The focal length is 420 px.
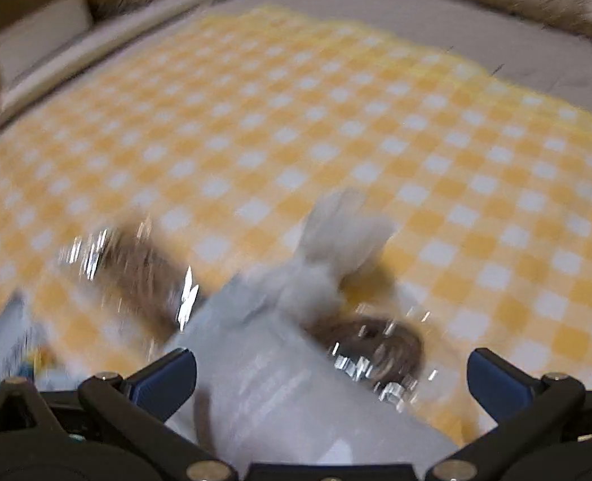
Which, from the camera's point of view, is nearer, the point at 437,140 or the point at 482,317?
the point at 482,317

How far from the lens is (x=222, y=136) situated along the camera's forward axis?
0.339 metres

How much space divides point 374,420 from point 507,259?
14.3cm

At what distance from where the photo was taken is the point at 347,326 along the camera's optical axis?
0.208 m

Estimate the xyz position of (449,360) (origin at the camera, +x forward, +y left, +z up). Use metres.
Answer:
(0.195, -0.076, -0.061)

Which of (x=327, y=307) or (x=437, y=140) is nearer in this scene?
(x=327, y=307)

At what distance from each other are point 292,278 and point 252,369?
58mm

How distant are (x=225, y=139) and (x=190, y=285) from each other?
16.0 cm

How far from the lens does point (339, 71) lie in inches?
15.67

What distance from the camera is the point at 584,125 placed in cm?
30.9

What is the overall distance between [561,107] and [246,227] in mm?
316

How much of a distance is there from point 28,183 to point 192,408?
0.283m

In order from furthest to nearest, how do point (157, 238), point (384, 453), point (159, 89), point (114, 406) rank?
point (159, 89), point (157, 238), point (384, 453), point (114, 406)

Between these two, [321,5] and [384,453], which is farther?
[321,5]

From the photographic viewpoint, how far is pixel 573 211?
0.248 meters

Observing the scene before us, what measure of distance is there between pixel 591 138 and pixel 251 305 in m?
0.321

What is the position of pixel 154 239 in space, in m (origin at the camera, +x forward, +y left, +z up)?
(0.253, 0.089, 0.001)

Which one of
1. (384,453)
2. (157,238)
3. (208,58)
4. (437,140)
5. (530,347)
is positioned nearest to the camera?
(384,453)

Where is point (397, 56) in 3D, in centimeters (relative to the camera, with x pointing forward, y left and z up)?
(41.1, -10.6, 19.9)

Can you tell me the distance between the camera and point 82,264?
0.829 feet

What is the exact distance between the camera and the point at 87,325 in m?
0.225

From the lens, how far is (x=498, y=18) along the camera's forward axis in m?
0.513

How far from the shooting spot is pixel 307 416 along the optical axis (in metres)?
0.148
